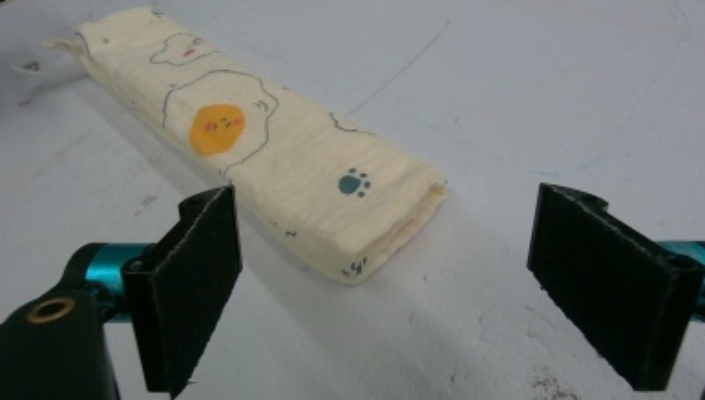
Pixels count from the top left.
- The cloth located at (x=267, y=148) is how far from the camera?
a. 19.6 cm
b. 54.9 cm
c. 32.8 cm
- a. 19.6 cm
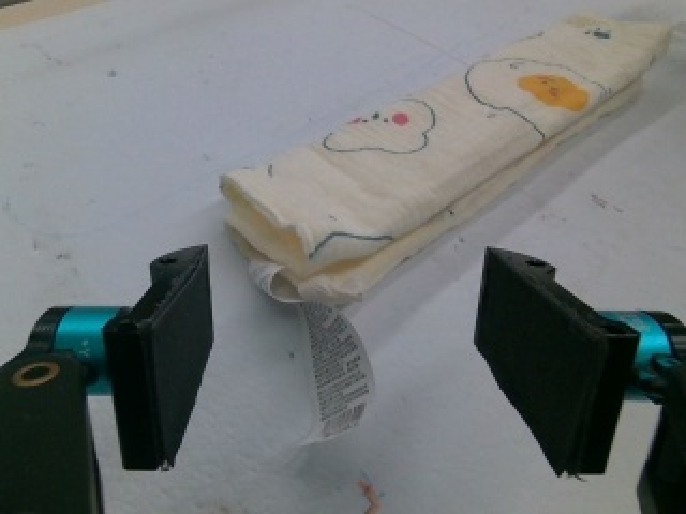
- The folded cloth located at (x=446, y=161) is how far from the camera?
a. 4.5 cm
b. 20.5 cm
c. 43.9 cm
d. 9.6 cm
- b. 20.5 cm
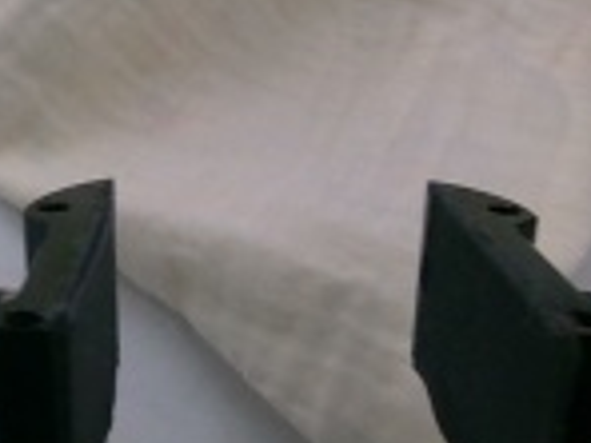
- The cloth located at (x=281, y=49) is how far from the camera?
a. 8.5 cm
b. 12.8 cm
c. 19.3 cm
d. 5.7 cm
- c. 19.3 cm
